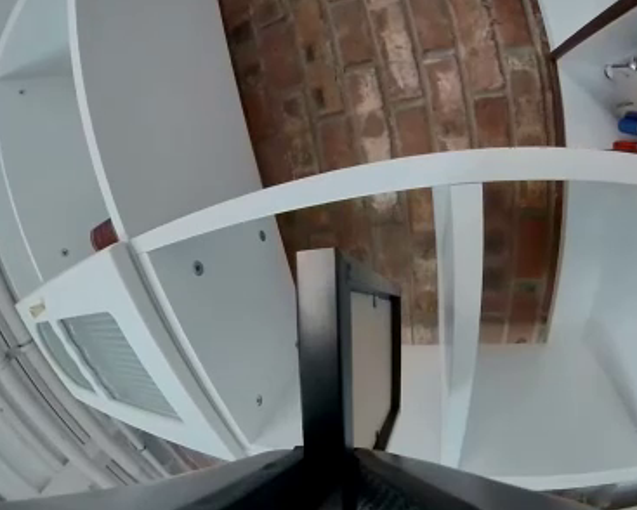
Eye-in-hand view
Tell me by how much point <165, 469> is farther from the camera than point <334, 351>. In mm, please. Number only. 1045
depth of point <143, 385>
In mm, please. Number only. 293
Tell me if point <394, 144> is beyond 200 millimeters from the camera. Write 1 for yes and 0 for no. 1
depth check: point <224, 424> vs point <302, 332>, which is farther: point <224, 424>
